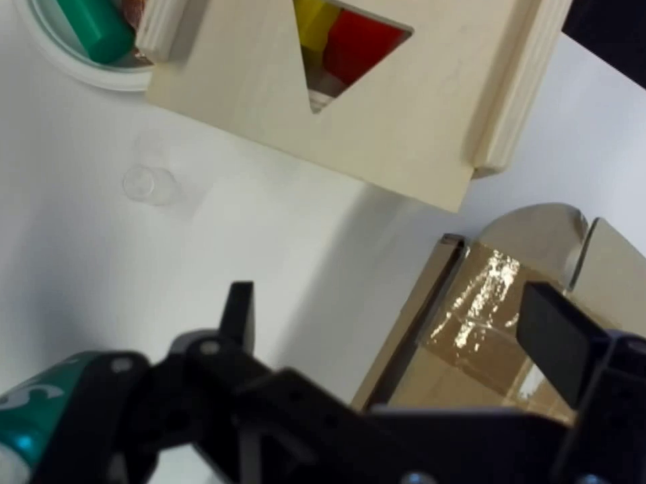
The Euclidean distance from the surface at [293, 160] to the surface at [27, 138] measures 6.8 inches.
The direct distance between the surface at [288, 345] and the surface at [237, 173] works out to 4.6 inches.
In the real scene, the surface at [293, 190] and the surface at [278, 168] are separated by 0.7 inches, point to point.
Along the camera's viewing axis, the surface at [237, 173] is 12.3 inches out.
